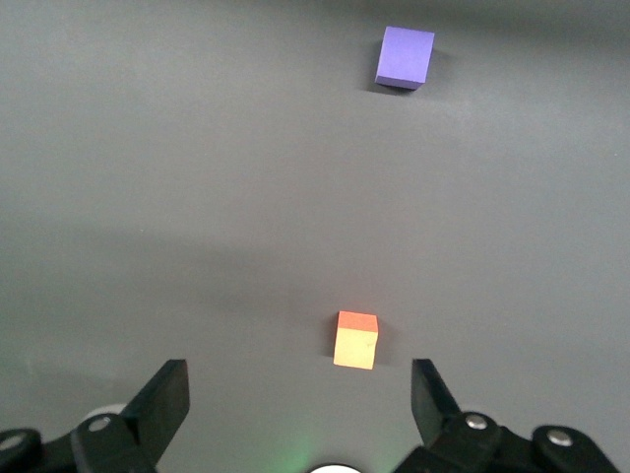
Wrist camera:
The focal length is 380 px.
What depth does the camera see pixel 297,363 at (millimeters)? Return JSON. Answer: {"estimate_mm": 654}
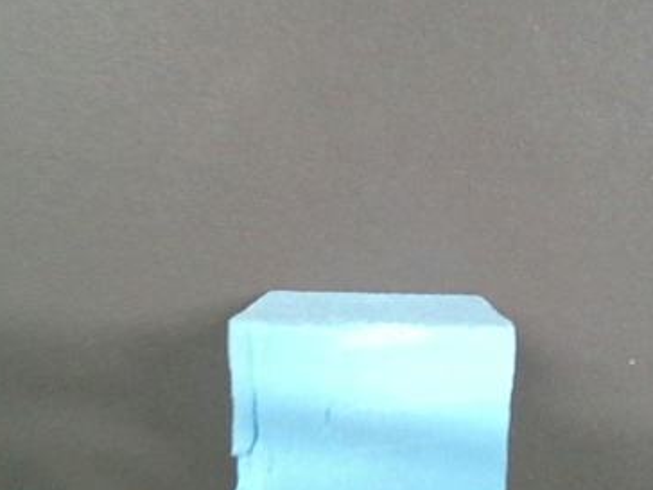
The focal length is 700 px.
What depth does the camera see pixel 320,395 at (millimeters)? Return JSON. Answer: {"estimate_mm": 136}
